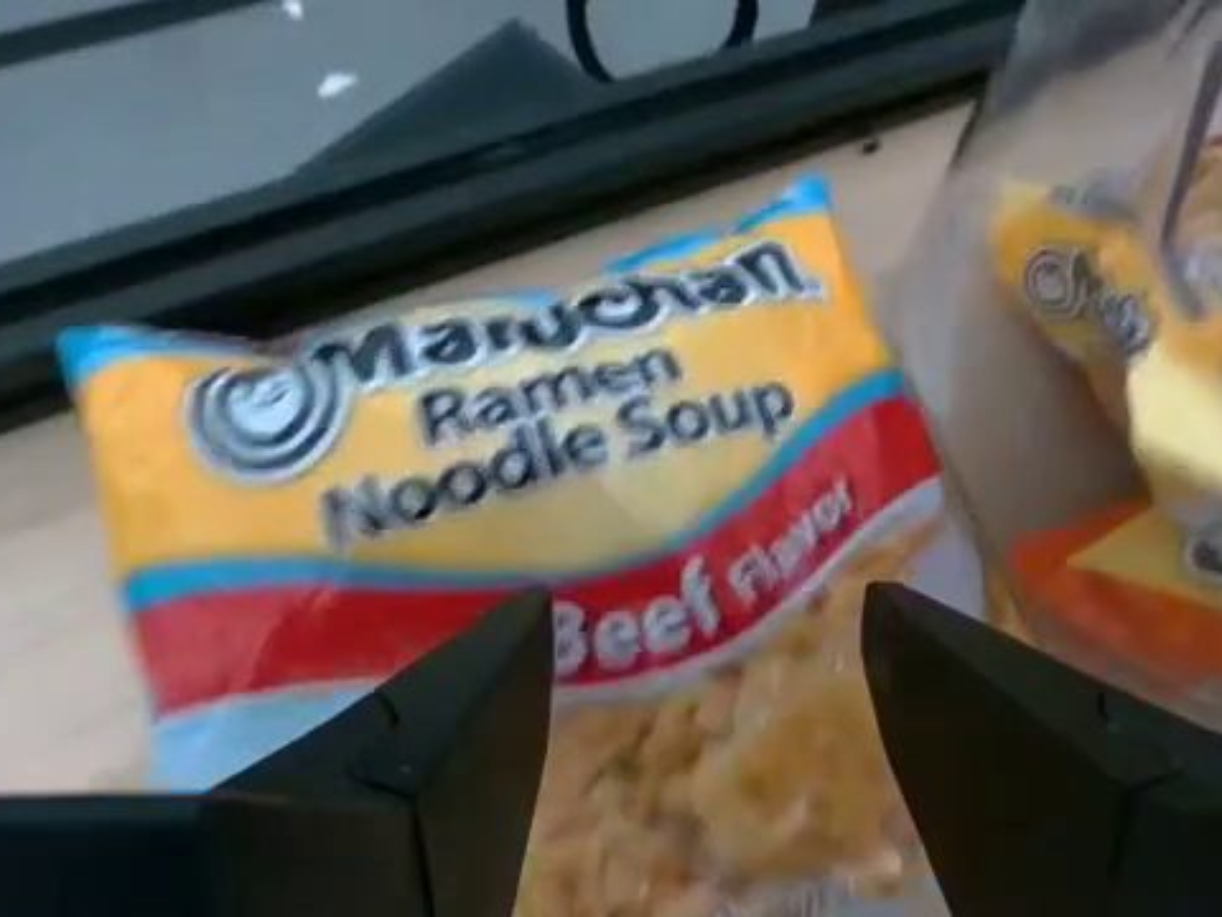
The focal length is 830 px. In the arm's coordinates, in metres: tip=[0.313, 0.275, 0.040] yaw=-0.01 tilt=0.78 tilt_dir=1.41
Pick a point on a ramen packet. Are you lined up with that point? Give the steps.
Ramen packet: at (543, 510)
Going straight down, the gripper lands at: (689, 625)
Gap right in the image ≈ -0.021 m
Gap up in the image ≈ 0.016 m
Image right, in the arm's axes = (cos(yaw), sin(yaw)) = (cos(-0.01), sin(-0.01)) = (1.000, -0.010)
Image up, in the arm's axes = (-sin(yaw), cos(yaw)) = (0.010, 1.000)
Move = gap right * image right + gap up * image up = -0.021 * (1.000, -0.010) + 0.016 * (0.010, 1.000) = (-0.021, 0.016) m
Target = tip + move = (0.313, 0.275) + (-0.021, 0.016) = (0.292, 0.291) m
Distance to move = sqrt((-0.021)^2 + 0.016^2) = 0.026 m
Lined up (within 0.02 m)? 0.026 >= 0.02, so no
